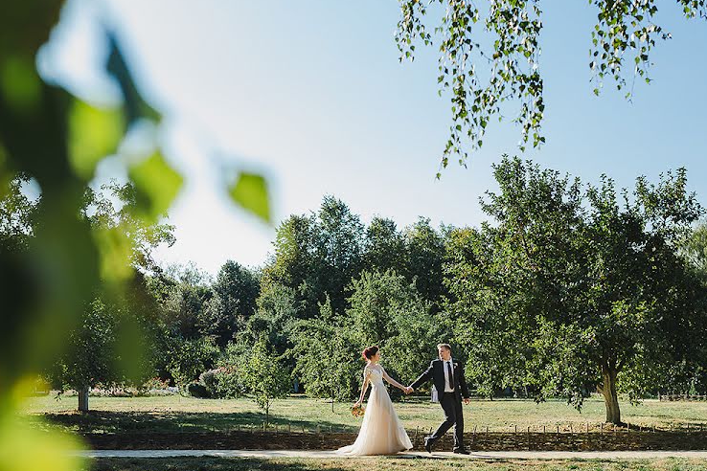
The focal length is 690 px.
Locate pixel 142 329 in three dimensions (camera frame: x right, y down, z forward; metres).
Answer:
(-0.33, 0.15, 1.09)

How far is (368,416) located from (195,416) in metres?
11.8

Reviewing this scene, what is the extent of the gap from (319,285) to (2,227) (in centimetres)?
5203

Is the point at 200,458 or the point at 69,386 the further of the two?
the point at 69,386

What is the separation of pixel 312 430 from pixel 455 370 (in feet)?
19.0

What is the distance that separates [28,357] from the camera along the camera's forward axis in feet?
2.61

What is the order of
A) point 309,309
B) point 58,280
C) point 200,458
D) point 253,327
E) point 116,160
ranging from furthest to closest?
point 309,309 → point 253,327 → point 200,458 → point 116,160 → point 58,280

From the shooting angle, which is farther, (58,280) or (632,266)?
(632,266)

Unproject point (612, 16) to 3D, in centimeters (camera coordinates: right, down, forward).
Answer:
(260, -220, 703)

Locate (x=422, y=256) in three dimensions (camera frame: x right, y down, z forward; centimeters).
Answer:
(551, 164, 5523)

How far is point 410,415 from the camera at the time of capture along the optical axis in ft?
72.8

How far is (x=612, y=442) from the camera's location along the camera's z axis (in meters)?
13.6

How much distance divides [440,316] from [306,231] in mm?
29580

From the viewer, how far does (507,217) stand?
696 inches

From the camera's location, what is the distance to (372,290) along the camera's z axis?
27.8m

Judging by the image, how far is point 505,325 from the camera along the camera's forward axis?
1670 cm

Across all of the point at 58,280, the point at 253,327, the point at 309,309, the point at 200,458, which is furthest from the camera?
the point at 309,309

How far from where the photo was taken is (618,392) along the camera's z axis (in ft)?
56.5

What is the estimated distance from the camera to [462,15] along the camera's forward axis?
24.5 feet

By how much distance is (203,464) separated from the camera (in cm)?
1060

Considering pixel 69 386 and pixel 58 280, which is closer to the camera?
pixel 58 280

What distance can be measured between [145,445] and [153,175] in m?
13.0

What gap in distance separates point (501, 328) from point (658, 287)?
3.65m
